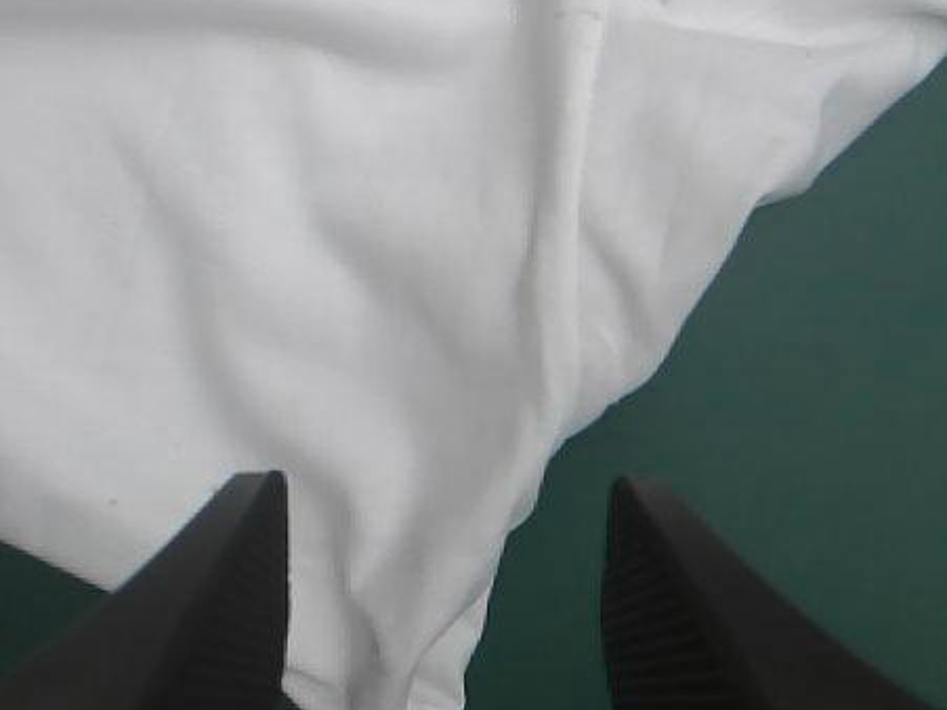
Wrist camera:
you're the gripper. is the T-shirt seen at (395,662) less than 6.9 cm from your fingertips? Answer yes or no.
Answer: no
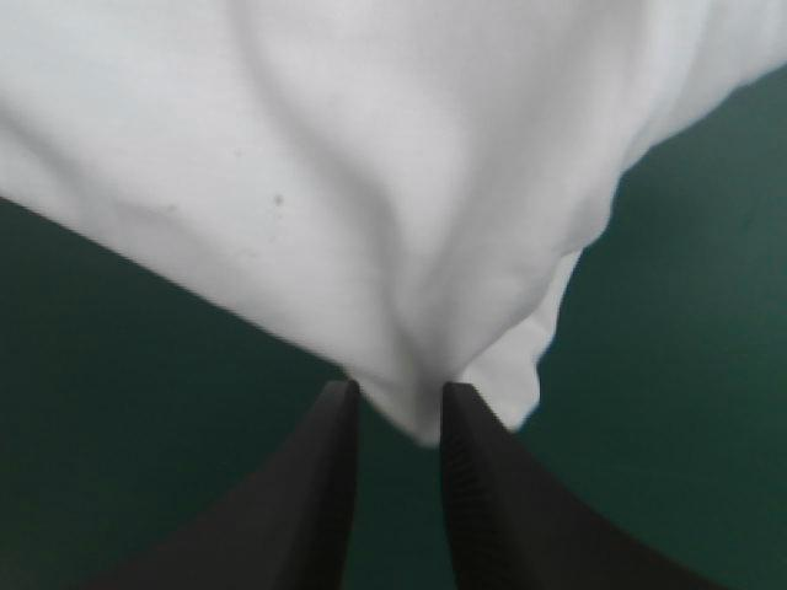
you're the gripper. is the seemingly limp T-shirt seen at (370,184) less than 4 cm from your fingertips? Answer yes or no.
Answer: no
